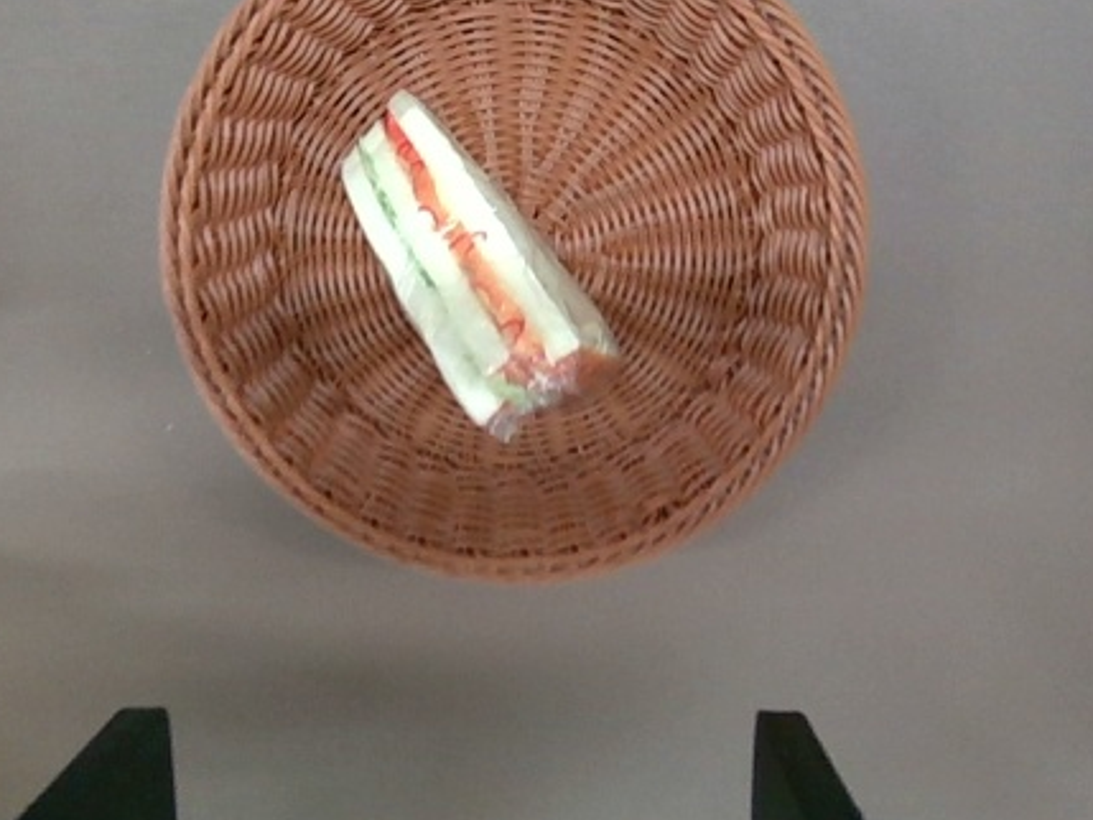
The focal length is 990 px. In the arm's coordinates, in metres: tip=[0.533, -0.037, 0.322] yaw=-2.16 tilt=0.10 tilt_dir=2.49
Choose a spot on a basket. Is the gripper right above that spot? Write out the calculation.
Basket: at (602, 52)
Spot straight below the gripper: (510, 413)
Offset right in the image: about 0.039 m
Offset up in the image: about 0.129 m
Image right, in the arm's axes = (cos(yaw), sin(yaw)) = (cos(-2.16), sin(-2.16)) = (-0.556, -0.831)
Image up, in the arm's axes = (-sin(yaw), cos(yaw)) = (0.831, -0.556)
Move = offset right * image right + offset up * image up = 0.039 * (-0.556, -0.831) + 0.129 * (0.831, -0.556) = (0.086, -0.104) m
Goal = tip + move = (0.533, -0.037) + (0.086, -0.104) = (0.619, -0.141) m
Distance to move = sqrt(0.086^2 + (-0.104)^2) = 0.135 m
Lined up (within 0.02 m)? 0.135 >= 0.02, so no
